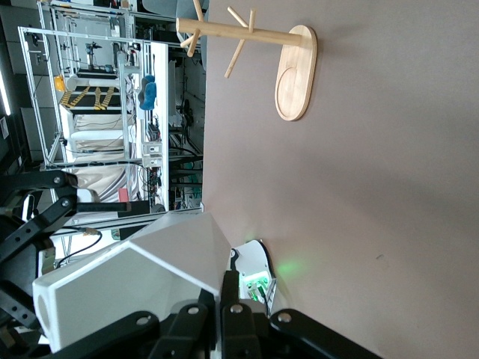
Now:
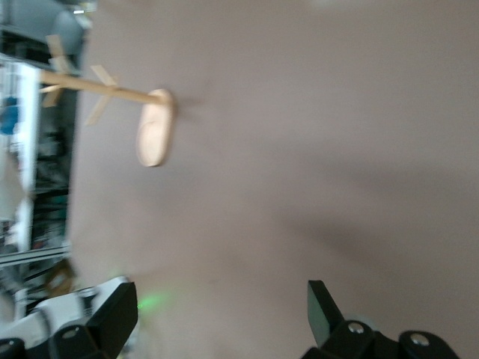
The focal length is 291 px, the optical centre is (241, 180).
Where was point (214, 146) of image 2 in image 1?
[382, 84]
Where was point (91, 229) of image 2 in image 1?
[224, 191]
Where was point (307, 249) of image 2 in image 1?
out of view
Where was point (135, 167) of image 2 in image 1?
[270, 125]
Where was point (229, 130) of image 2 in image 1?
[409, 56]
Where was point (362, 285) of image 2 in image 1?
out of view
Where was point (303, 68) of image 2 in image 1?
out of view
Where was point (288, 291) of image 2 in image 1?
out of view
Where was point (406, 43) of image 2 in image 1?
out of view
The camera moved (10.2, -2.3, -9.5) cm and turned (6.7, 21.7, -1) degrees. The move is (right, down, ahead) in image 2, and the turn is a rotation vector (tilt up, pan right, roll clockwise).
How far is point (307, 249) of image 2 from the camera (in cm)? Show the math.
In image 1: out of view, so can't triangulate
Depth by eye ≈ 48.7 cm
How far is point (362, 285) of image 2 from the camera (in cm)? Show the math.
In image 1: out of view, so can't triangulate
Depth by eye ≈ 42.3 cm
